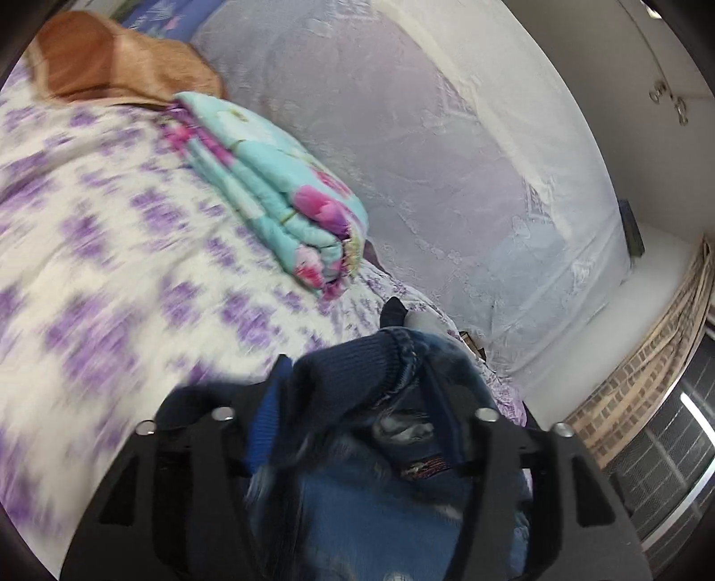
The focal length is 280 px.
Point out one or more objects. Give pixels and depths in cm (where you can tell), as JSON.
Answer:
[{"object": "dark ribbed waistband", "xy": [353, 371], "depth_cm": 10.4}, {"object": "brown pillow", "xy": [116, 67]}]

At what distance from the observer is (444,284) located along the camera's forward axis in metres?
0.834

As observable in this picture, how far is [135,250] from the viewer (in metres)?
0.157

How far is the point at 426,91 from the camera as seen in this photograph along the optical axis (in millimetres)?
618

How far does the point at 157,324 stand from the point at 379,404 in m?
0.147

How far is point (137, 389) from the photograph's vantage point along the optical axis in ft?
0.355

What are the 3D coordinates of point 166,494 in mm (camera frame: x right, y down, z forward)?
(-51, 54, 46)

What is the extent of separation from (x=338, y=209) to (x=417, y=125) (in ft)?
1.613

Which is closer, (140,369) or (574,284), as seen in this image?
(140,369)

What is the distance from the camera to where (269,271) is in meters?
0.335

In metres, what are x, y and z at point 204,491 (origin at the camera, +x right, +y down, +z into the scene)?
(-0.035, 0.047, 0.045)

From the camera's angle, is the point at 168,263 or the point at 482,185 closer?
the point at 168,263

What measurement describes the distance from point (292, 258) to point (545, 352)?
3.799 feet

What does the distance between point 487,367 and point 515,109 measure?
92.3 centimetres

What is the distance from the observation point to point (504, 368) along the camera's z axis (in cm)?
95.2

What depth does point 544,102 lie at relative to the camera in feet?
2.059

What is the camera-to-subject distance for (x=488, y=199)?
2.485 ft
